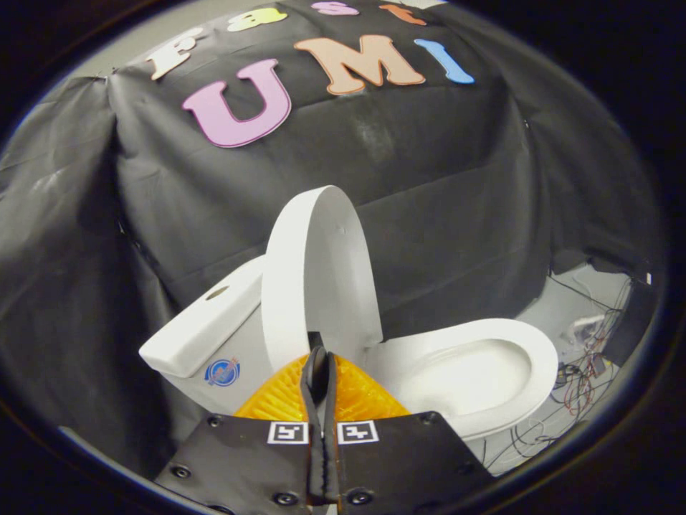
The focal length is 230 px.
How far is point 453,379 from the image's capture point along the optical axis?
15.13 inches

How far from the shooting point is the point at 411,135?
0.568 m

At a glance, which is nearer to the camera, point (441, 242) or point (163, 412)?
point (163, 412)

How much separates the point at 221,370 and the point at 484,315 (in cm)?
92.2

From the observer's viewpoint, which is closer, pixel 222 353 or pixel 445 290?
pixel 222 353

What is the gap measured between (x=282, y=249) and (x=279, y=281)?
24 millimetres

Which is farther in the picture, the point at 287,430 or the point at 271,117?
the point at 271,117

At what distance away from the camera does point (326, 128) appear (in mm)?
534

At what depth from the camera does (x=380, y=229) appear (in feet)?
2.101

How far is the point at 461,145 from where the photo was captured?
23.55 inches

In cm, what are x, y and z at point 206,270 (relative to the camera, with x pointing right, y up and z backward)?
(-37.7, -3.7, -57.1)

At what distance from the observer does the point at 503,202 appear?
68.3 centimetres

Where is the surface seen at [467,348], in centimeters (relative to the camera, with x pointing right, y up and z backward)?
(25.7, -20.5, -39.4)

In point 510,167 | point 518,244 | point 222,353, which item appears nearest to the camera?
point 222,353

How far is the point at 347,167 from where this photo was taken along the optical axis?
58.1 centimetres

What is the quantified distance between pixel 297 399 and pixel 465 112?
0.886 metres

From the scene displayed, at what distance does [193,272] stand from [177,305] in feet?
0.377

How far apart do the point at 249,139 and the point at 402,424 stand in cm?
67.9

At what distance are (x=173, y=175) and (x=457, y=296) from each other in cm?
100.7

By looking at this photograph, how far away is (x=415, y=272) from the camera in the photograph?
0.692 meters

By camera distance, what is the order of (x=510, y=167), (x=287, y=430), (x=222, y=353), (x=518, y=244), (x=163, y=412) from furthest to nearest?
(x=518, y=244) > (x=510, y=167) > (x=163, y=412) > (x=222, y=353) > (x=287, y=430)

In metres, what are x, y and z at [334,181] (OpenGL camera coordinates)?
(-0.020, 0.228, -0.589)

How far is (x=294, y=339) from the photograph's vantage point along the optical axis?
127 millimetres
